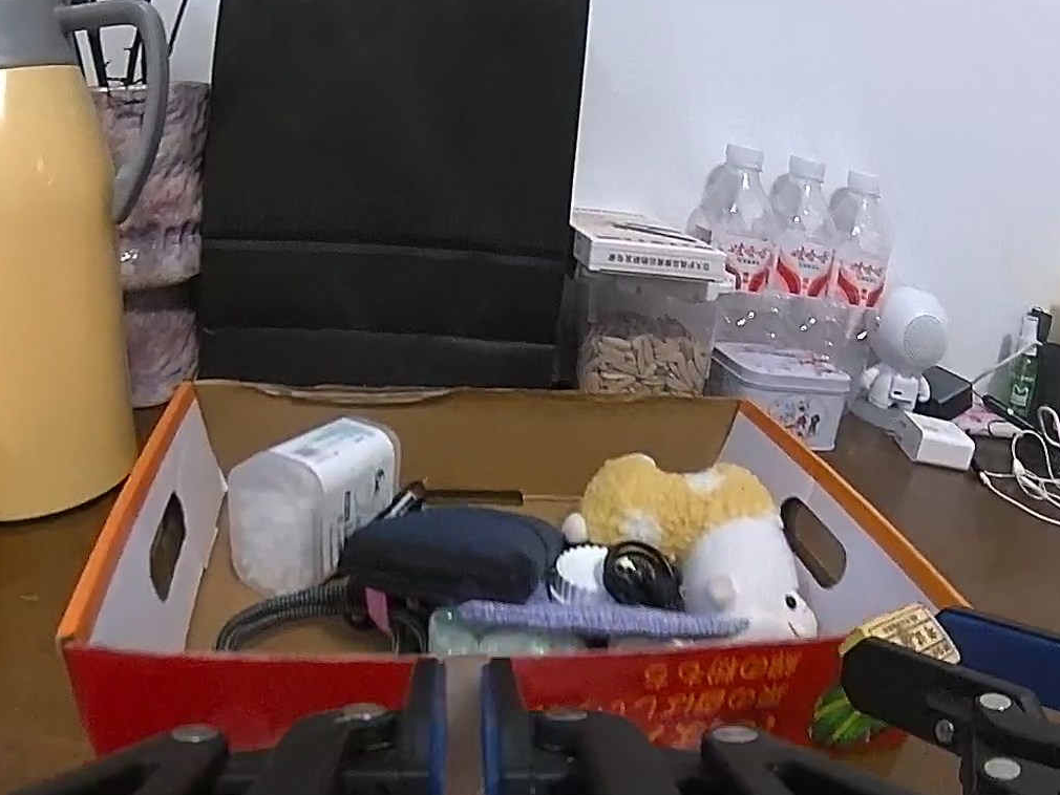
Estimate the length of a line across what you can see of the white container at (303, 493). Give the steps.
True size ≈ 9.1 cm
Edge pixels: (229, 543), (399, 471)
Size in pixels = √((399 − 229)² + (543 − 471)²) = 185 px
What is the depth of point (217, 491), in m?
0.423
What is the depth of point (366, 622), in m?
0.337
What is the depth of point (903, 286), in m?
0.636
